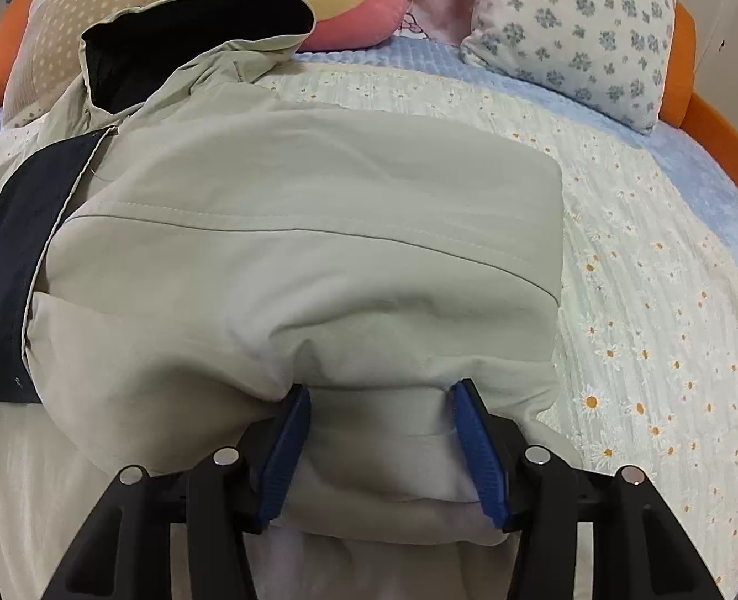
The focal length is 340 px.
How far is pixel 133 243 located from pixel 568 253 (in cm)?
22.1

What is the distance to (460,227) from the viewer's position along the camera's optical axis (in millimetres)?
117

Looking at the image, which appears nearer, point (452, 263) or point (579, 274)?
point (452, 263)

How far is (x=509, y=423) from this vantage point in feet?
0.267

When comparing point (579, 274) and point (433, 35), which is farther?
point (433, 35)

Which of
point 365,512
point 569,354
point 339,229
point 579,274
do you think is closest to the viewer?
point 365,512

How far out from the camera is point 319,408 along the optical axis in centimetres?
10.2

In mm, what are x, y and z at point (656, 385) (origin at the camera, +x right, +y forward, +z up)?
(155, 131, -46)

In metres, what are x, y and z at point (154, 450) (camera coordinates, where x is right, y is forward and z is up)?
(-0.069, 0.085, -0.047)

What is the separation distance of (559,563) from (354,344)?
0.259 ft

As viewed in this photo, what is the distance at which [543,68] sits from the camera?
0.400 m

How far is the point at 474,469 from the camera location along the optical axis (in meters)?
0.080

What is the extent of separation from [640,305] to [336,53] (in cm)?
45.6

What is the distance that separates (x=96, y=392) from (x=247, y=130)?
0.397 ft

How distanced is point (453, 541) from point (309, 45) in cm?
51.7

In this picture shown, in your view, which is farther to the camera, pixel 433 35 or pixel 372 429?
pixel 433 35

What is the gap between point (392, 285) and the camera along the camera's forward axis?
102 mm

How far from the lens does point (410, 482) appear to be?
92mm

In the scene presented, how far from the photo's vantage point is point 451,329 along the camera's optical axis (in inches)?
4.26

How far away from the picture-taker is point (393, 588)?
0.259ft

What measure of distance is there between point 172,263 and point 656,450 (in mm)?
232

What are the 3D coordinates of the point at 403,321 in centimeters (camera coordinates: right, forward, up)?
(1.1, 10.5, -0.7)

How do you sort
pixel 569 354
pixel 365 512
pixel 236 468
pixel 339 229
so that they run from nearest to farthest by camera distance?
pixel 236 468 < pixel 365 512 < pixel 339 229 < pixel 569 354
